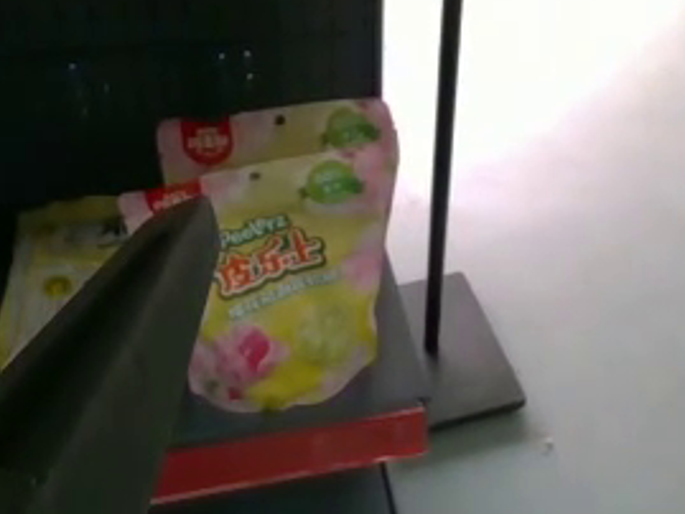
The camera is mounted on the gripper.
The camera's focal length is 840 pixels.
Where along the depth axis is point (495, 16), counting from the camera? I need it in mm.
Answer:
2186 millimetres
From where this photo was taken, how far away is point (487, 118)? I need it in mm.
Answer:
1871 millimetres
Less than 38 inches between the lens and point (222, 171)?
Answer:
yep
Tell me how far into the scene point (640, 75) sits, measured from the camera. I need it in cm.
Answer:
200.7 centimetres
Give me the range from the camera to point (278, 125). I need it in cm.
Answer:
62.8 centimetres
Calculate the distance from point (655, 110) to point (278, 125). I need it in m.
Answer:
1.525 metres
